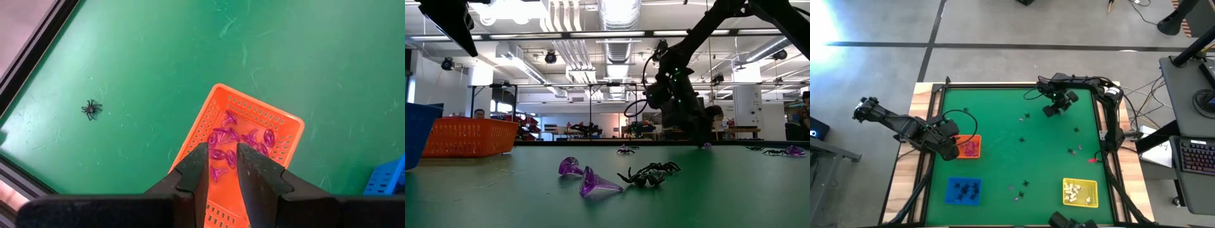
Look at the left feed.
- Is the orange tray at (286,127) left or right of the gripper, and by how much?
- 0.09 m right, roughly.
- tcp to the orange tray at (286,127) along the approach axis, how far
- Around 0.13 m forward.
